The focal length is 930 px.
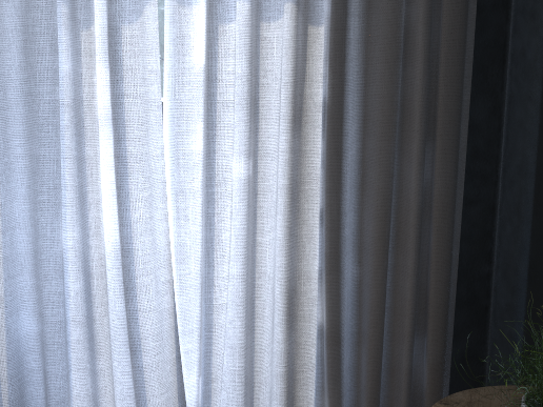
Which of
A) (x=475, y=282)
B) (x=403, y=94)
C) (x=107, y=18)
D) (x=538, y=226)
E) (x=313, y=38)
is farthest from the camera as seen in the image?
(x=475, y=282)

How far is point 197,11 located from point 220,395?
106 centimetres

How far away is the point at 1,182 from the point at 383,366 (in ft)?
4.12

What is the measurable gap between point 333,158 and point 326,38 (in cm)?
34

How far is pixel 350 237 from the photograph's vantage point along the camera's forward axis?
2738 millimetres

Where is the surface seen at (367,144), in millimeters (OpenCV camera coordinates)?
(280, -171, 2697)

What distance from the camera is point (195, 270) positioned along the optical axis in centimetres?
259

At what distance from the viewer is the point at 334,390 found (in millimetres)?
2765

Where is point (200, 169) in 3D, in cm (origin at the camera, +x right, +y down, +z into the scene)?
(-19, -9, 254)

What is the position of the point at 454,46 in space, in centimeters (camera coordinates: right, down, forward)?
(53, -46, 269)

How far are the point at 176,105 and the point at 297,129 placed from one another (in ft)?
1.14

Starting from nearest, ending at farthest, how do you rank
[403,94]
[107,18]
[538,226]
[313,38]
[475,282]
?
[107,18] < [313,38] < [403,94] < [538,226] < [475,282]

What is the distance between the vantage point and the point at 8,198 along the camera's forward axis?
2.36 metres

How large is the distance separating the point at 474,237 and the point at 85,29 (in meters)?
1.48

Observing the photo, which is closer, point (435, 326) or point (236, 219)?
point (236, 219)

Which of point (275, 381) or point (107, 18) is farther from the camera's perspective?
point (275, 381)

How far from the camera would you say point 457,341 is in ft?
10.3

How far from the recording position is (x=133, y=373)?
8.25 ft

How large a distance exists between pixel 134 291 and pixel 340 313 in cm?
62

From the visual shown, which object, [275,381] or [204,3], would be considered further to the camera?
[275,381]

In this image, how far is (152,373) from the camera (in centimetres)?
252

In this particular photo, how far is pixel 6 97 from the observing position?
2332 mm

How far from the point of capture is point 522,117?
9.69 feet
